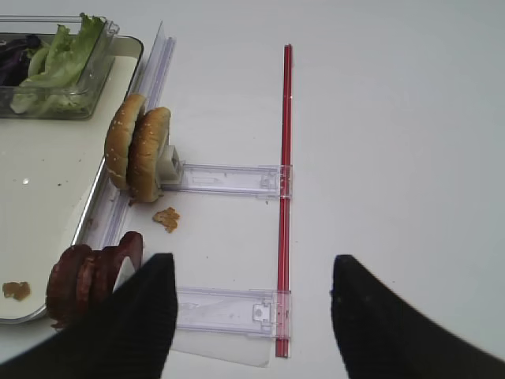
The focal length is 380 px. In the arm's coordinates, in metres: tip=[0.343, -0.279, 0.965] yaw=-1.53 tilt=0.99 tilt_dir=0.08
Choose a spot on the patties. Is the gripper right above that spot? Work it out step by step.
Patties: pixel (87, 275)
Spot straight below the gripper: (267, 369)
Offset right in the picture ≈ -0.121 m
Offset up in the picture ≈ 0.048 m
Picture right, in the arm's axes = (cos(yaw), sin(yaw)) = (cos(-1.53), sin(-1.53)) = (0.041, -0.999)
Picture up, in the arm's axes = (-sin(yaw), cos(yaw)) = (0.999, 0.041)
Move = offset right × picture right + offset up × picture up = -0.121 × (0.041, -0.999) + 0.048 × (0.999, 0.041) = (0.043, 0.123) m
Goal = tip + move = (0.343, -0.279) + (0.043, 0.123) = (0.386, -0.156) m
Distance to move = √(0.043² + 0.123²) = 0.130 m
Lined up (within 0.02 m)? 0.130 ≥ 0.02, so no
